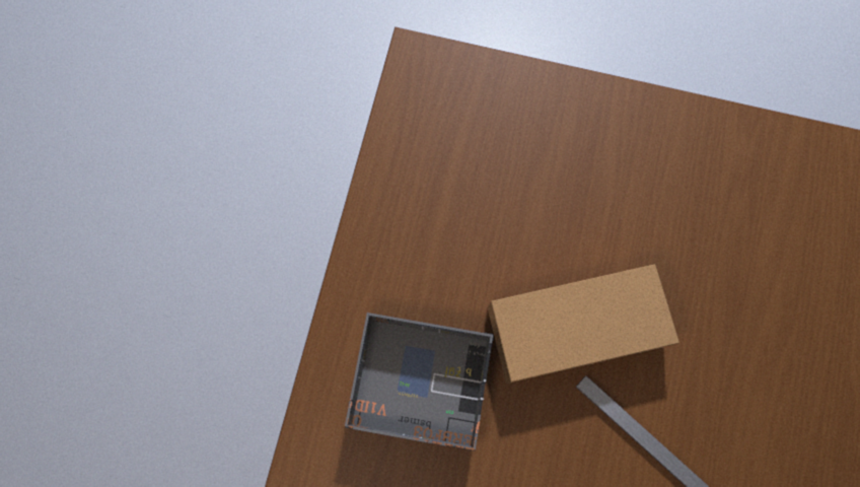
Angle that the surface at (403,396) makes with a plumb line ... 90 deg
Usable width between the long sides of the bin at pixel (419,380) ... 13 cm
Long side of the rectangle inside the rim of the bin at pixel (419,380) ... 15 cm
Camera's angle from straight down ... 13 deg
